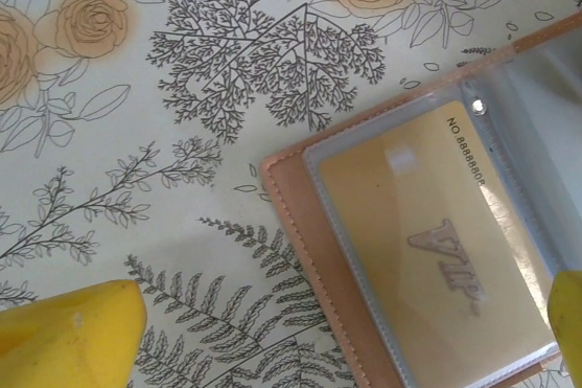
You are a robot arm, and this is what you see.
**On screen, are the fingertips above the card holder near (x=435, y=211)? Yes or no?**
No.

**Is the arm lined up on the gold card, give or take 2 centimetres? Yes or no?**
no

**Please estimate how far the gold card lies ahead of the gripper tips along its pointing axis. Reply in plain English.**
3.4 centimetres in the pointing direction.

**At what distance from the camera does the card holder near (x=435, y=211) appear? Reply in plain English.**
Estimated at 13.4 centimetres.

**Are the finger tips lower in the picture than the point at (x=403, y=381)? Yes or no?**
No.

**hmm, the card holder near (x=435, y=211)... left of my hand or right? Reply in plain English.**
My answer: right.

